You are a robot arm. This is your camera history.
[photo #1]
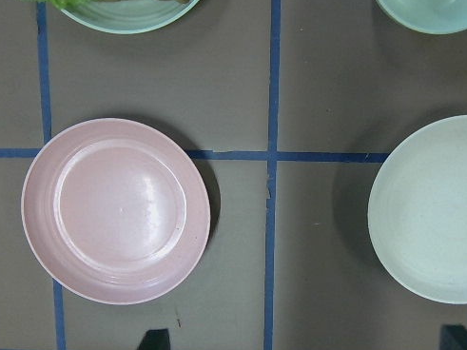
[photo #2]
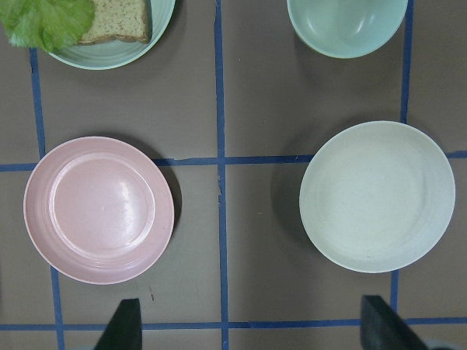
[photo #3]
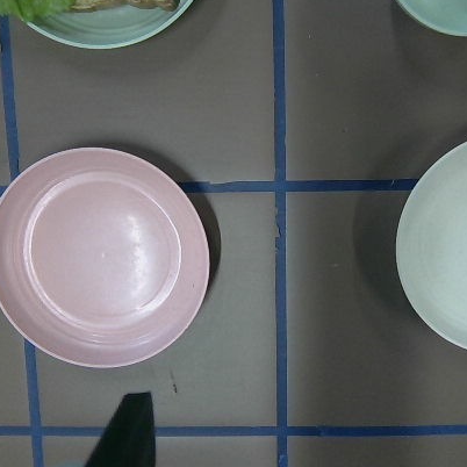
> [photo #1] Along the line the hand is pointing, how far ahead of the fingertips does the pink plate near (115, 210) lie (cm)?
approximately 33.0 centimetres
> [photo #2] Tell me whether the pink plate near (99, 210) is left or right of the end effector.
left
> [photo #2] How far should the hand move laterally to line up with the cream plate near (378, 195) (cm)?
19.9 centimetres right
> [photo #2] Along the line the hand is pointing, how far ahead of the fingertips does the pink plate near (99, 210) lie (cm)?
approximately 33.6 centimetres
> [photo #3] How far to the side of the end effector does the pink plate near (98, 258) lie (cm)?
17.5 centimetres left
